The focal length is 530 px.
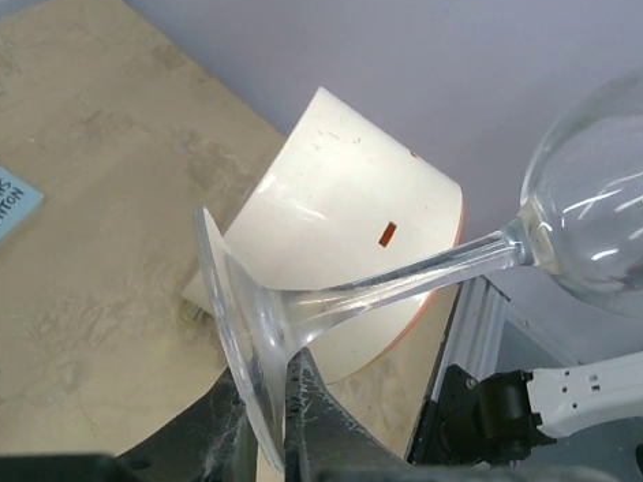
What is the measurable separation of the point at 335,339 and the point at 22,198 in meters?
0.33

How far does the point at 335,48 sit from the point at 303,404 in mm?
694

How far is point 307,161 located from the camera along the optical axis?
419 millimetres

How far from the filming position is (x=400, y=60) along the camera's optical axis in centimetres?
70.6

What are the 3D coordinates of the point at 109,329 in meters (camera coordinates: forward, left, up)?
(0.514, 0.209, -0.088)

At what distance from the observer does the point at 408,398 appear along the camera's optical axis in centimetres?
67.7

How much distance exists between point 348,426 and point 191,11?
2.612 ft

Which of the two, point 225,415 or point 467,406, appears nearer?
point 225,415

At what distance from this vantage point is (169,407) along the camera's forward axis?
506 millimetres

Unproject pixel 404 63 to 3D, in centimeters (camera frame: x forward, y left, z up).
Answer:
(70.6, -10.8, 23.0)

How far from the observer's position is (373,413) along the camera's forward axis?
2.080ft

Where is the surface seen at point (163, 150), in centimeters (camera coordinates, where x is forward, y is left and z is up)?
(66.4, 19.8, 11.2)

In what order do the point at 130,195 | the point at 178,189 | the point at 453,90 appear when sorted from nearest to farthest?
the point at 130,195, the point at 178,189, the point at 453,90

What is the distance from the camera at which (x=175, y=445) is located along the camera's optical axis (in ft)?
0.25

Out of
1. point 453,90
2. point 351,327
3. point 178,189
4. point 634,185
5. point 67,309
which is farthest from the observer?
point 453,90

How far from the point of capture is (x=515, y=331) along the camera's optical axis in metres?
0.86

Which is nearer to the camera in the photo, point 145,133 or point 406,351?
point 145,133

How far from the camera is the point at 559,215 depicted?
13.6 cm

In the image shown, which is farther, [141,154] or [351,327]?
[141,154]

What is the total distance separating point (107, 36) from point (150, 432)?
52.2 cm

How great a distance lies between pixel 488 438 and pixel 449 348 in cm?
18.8

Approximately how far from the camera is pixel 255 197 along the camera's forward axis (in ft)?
1.33
